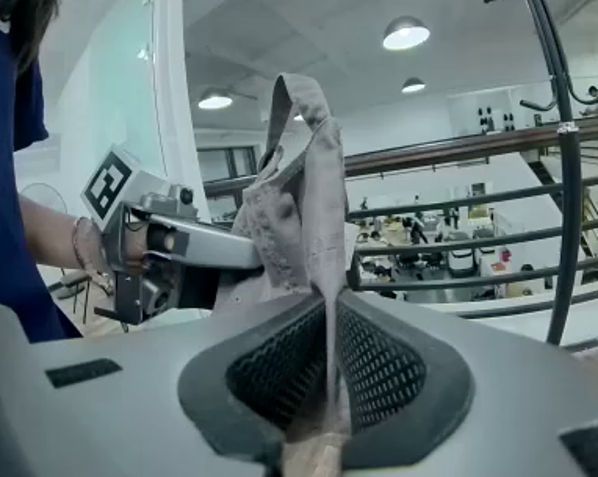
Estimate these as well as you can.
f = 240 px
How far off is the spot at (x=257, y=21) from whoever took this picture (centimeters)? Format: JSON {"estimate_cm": 250}
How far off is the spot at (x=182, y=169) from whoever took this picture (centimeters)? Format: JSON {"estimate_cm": 107}
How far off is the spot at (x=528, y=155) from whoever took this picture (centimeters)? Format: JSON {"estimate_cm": 407}
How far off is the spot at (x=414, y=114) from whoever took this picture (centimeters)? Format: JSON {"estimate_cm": 503}
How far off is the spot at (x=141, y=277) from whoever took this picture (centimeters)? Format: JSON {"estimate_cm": 21}
